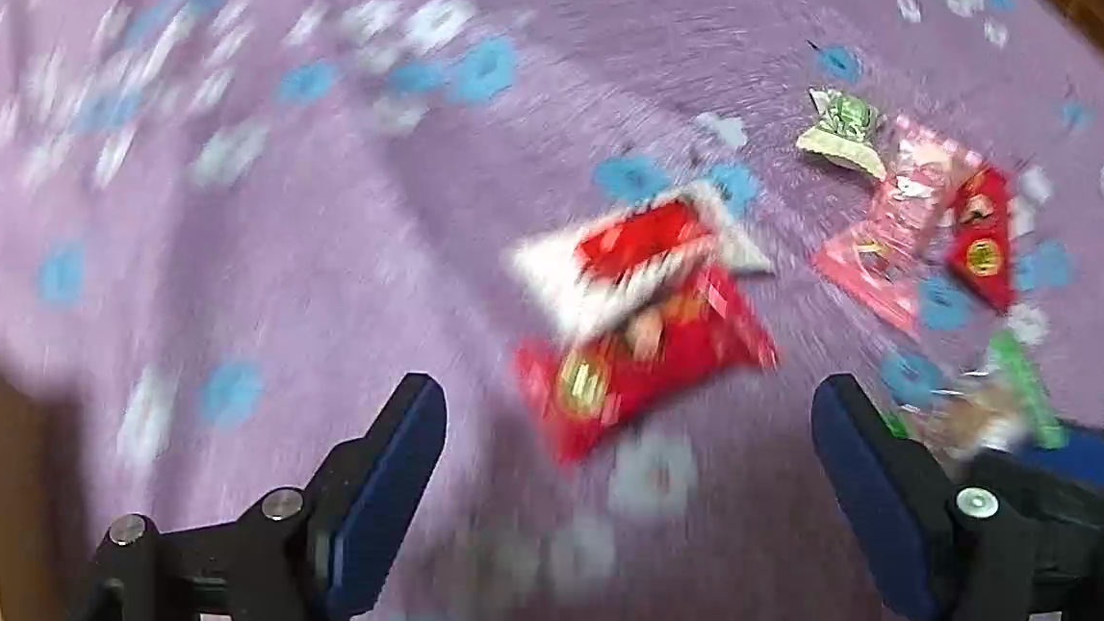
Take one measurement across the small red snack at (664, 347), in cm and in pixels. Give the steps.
Physical span ≈ 6.7 cm
Edges: (535, 409), (750, 307)
Span in pixels = √((750 - 535)² + (409 - 307)²) = 238 px
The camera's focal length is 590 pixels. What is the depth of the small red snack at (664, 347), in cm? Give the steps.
Distance = focal length × physical span / span in pixels = 590 × 6.7 / 238 = 16.6 cm
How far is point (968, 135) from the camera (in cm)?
25.0
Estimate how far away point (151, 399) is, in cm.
12.6
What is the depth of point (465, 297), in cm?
16.7
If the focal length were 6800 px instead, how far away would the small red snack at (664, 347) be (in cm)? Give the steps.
Distance = focal length × physical span / span in pixels = 6800 × 6.7 / 238 = 191.4 cm
